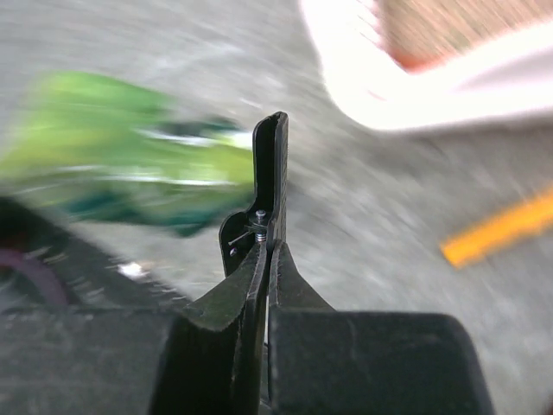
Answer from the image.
Query: Is the camera more than 0.2 meters away from the point located at (x=415, y=86)?
Result: yep
Query: What's the distance to the surface at (x=475, y=288) from the camera position? A rough figure will do.
Result: The depth is 0.37 meters.
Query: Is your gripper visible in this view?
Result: Yes, my dark gripper is visible at the bottom of the view.
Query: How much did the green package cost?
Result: I can't tell the price of the green package from this photo.
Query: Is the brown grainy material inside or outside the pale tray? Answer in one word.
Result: Inside
Query: Tell me the distance from the viewpoint to the surface at (x=390, y=240). A rough figure will do.
Result: I'd estimate 0.39 meters.
Query: Find the depth of the bag located at (x=130, y=156). A rough figure will do.
Result: Roughly 0.25 meters.
